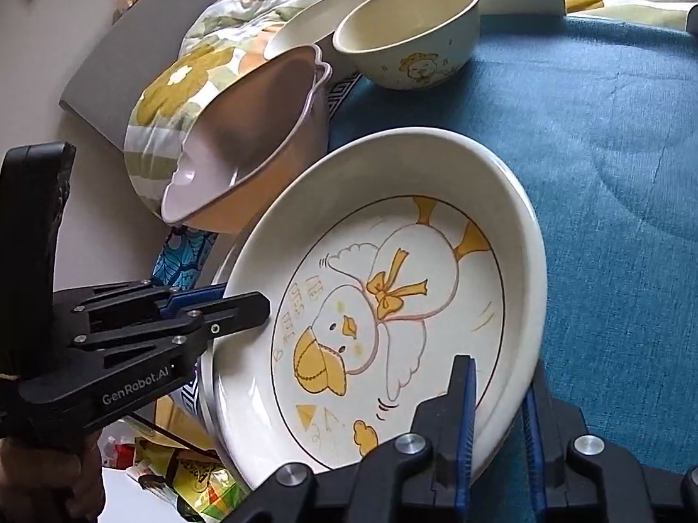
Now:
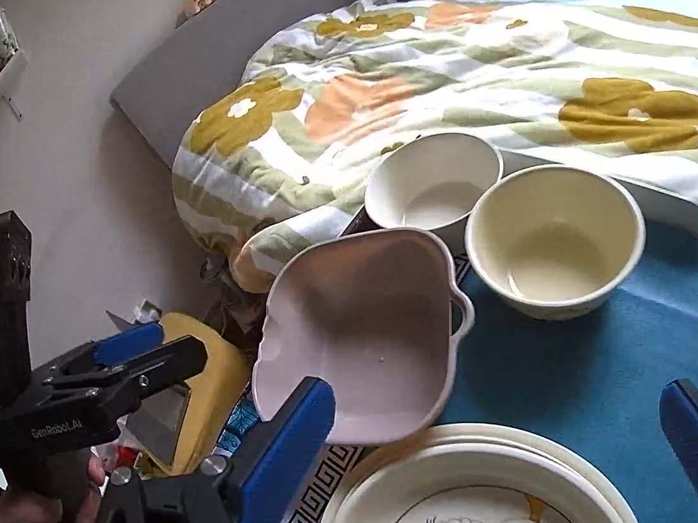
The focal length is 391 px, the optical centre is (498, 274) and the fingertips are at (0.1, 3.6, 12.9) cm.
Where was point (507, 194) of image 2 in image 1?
[374, 11]
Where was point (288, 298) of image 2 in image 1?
[200, 139]
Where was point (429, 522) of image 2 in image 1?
[321, 262]
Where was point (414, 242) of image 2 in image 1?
[297, 59]
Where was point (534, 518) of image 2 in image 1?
[422, 220]
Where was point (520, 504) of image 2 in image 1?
[408, 210]
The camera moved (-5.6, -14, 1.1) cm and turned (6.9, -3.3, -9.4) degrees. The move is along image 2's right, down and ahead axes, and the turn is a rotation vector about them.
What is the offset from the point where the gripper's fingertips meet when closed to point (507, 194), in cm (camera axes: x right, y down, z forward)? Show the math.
Same point in image 1: (374, 11)
Lens distortion: too large to triangulate
Estimated depth: about 27.6 cm
Right of the camera: about 0.7 cm
Down from the camera: about -5.8 cm
From the fingertips = (right, down, depth) - fingertips = (0.7, -5.8, 27.6) - (0.1, 3.6, 12.9) = (0.6, -9.4, 14.7) cm
Between the fingers? no
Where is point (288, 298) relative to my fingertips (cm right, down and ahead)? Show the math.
Same point in image 1: (200, 139)
Lens distortion: too large to triangulate
Estimated depth: about 26.7 cm
Right of the camera: about -16.0 cm
Down from the camera: about 1.8 cm
From the fingertips = (right, down, depth) - fingertips = (-16.0, 1.8, 26.7) - (0.1, 3.6, 12.9) = (-16.1, -1.8, 13.8) cm
Between the fingers? no
